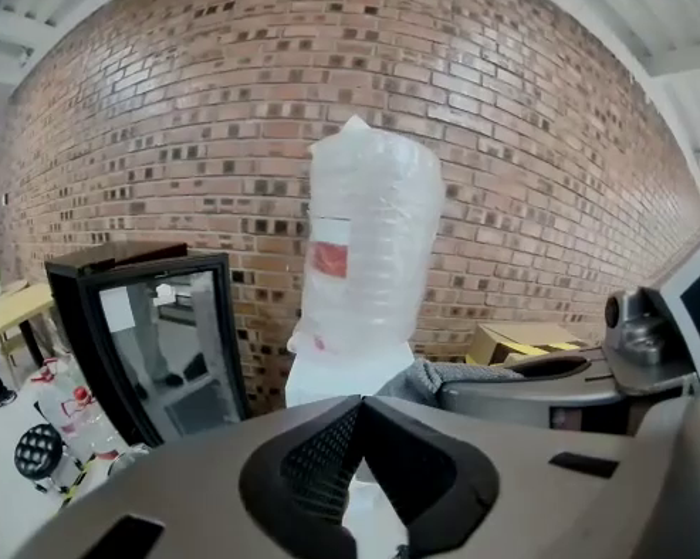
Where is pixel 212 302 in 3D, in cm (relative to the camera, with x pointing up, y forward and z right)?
(-5.7, 48.9, -34.5)

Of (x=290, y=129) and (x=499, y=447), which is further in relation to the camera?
(x=290, y=129)

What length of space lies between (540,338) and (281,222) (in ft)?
2.566

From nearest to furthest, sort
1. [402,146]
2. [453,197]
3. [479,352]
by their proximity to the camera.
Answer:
[402,146] < [479,352] < [453,197]

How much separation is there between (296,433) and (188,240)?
724mm

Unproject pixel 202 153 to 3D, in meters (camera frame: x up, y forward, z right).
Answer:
(0.353, 0.495, -0.420)

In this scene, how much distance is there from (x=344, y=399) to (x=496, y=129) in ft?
2.537

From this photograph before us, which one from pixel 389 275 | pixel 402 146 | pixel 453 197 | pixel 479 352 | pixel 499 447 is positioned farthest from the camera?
pixel 453 197

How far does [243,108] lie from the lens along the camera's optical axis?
1.507 ft

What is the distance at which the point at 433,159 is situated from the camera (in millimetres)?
286

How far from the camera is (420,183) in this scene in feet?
0.933

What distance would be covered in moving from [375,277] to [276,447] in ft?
0.951

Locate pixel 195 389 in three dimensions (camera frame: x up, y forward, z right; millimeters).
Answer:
(-318, 516, -458)

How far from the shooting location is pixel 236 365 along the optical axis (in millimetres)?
587

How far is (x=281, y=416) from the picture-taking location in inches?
3.11

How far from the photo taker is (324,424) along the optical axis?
7.3 centimetres

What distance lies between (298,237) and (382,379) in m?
0.424

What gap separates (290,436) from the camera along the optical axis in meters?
0.064

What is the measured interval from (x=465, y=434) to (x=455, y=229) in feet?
2.059

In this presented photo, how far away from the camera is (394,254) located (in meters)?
0.321

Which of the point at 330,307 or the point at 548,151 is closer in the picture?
the point at 330,307

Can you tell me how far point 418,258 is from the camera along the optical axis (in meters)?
0.327

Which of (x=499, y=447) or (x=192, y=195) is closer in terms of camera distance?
(x=499, y=447)
